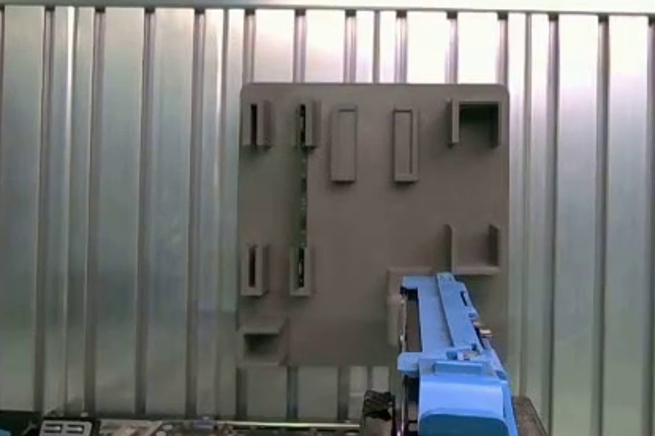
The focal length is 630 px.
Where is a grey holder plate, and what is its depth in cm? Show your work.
Position in the image: (374, 228)
Endpoints: (371, 364), (374, 84)
Size in pixels = √((374 - 371)² + (364 - 84)²) = 280 px
Actual size ≈ 21.4 cm
Depth = focal length × actual size / size in pixels = 630 × 21.4 / 280 = 48.1 cm
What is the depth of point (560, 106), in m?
0.49
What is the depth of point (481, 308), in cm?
47.7
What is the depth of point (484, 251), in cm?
47.6
